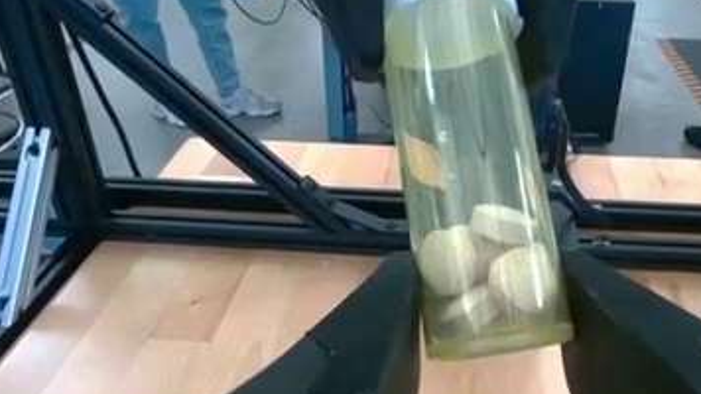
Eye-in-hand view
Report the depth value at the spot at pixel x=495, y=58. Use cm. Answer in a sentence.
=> Relative to the camera, the spot at pixel x=495, y=58 sits at a depth of 10.2 centimeters.
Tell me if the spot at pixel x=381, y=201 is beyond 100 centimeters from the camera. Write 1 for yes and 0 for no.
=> 0
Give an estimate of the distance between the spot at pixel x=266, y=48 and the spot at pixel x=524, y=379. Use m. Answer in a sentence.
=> A string stretched from the spot at pixel x=266, y=48 to the spot at pixel x=524, y=379 would measure 2.807 meters.
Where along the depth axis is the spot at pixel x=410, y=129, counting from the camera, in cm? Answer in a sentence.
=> From the lens, the spot at pixel x=410, y=129 is about 10.4 centimeters away.
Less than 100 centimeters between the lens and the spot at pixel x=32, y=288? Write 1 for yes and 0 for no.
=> 1
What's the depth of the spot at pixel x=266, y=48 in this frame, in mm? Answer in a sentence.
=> The spot at pixel x=266, y=48 is at a depth of 3058 millimeters.
